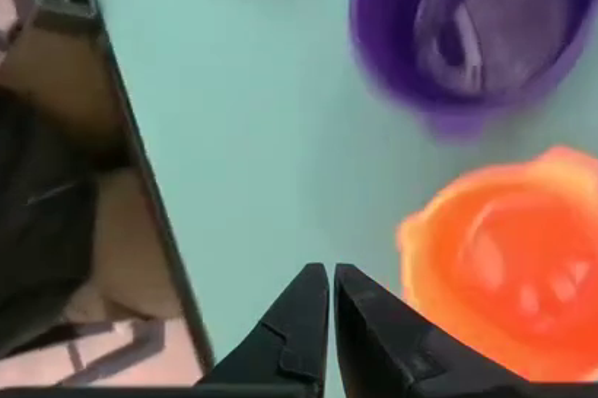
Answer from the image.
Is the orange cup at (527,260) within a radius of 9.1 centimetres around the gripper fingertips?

no

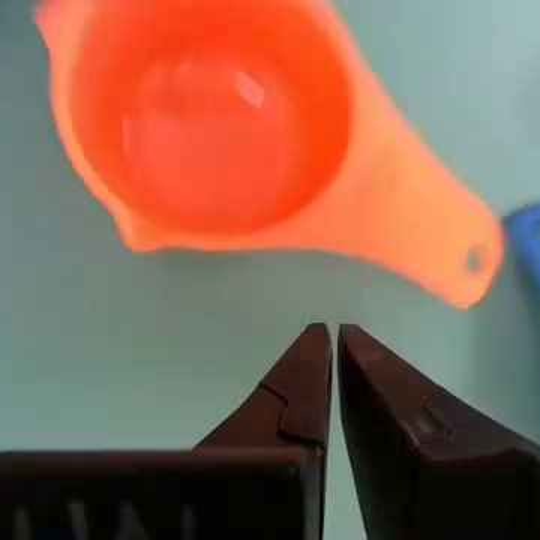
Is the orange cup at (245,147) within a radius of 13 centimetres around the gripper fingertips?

yes

